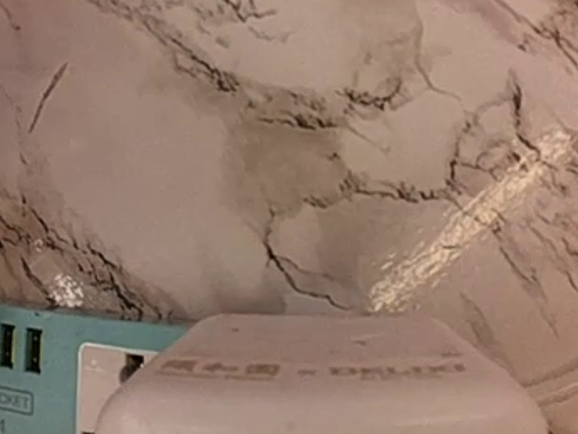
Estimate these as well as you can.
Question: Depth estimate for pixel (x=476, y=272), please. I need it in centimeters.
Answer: Its depth is about 17.5 cm.

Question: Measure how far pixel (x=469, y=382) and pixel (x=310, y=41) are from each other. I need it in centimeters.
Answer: Looks like 15.0 cm.

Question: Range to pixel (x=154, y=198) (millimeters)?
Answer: Its depth is about 189 mm.

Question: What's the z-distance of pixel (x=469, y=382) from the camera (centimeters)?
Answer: It's about 6.5 cm away.

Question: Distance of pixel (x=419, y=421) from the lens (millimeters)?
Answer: Approximately 62 mm.

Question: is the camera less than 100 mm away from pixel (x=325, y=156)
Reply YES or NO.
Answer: NO

